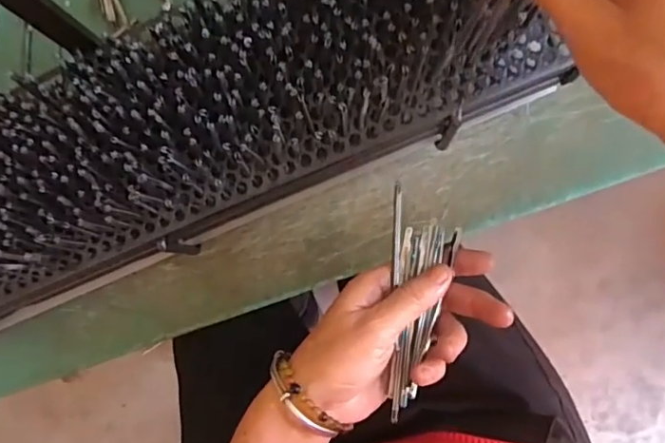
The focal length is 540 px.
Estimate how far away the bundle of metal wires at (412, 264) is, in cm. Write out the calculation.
Opposite edges: (400, 185), (391, 421)
Actual size ≈ 14.5 cm
Size in pixels = √((400 − 391)² + (421 − 185)²) = 236 px
Depth = focal length × actual size ÷ size in pixels = 540 × 14.5 ÷ 236 = 33.2 cm
